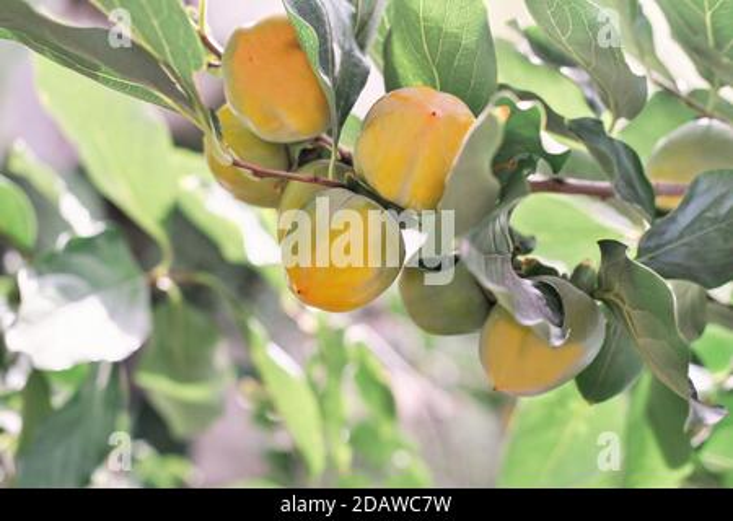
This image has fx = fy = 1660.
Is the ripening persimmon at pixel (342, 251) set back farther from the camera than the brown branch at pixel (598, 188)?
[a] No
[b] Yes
a
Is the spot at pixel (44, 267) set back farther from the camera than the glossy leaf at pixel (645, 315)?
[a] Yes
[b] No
a
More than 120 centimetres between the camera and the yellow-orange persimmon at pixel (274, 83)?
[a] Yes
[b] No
b
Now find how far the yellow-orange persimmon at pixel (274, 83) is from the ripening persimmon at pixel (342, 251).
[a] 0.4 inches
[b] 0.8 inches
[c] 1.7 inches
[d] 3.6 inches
d
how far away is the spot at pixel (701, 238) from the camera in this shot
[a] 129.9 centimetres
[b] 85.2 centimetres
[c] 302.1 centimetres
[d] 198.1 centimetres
b
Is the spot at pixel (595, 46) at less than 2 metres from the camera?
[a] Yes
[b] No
a
